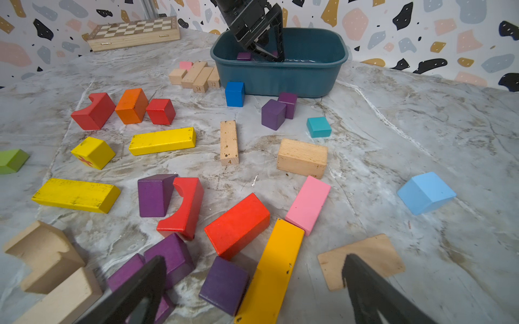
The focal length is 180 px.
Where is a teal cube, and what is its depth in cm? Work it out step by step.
Pixel: (318, 125)
Edge pixels: (318, 117), (320, 137)
Apparent span = √((320 - 318)² + (137 - 117)²) = 20 px
True span ≈ 3.0 cm
Distance from the camera = focal length · true span / apparent span = 180 · 3.0 / 20 = 27.0 cm
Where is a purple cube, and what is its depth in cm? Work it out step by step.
Pixel: (222, 292)
Edge pixels: (206, 277), (243, 294)
Apparent span = √((243 - 206)² + (294 - 277)²) = 41 px
True span ≈ 3.2 cm
Distance from the camera = focal length · true span / apparent span = 180 · 3.2 / 41 = 14.0 cm
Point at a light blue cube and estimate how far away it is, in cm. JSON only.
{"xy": [426, 192], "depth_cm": 18.6}
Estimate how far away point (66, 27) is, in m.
0.515
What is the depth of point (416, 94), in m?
0.345
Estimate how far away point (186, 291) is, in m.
0.167
